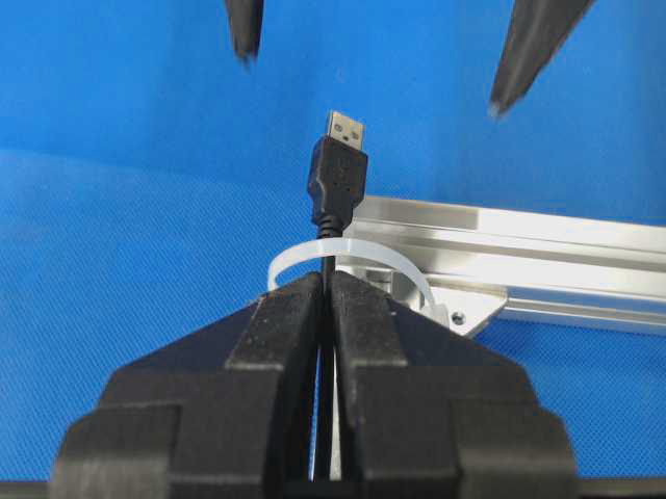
**Question:** For my depth test, please say which of the surface at (274, 63) and the plug at (338, 172) is the farther object.
A. the plug at (338, 172)
B. the surface at (274, 63)
**Answer:** B

**Question:** How much is the distance from the surface at (30, 430) to the plug at (338, 172)?
A. 0.388 meters
B. 0.226 meters
C. 0.131 meters
**Answer:** C

**Question:** Which one is closer up, the surface at (594, 45) or the surface at (30, 430)?
A. the surface at (30, 430)
B. the surface at (594, 45)
**Answer:** A

**Question:** Seen from the camera, which is farther off, the surface at (309, 152) or the surface at (632, 413)?
A. the surface at (309, 152)
B. the surface at (632, 413)
**Answer:** A

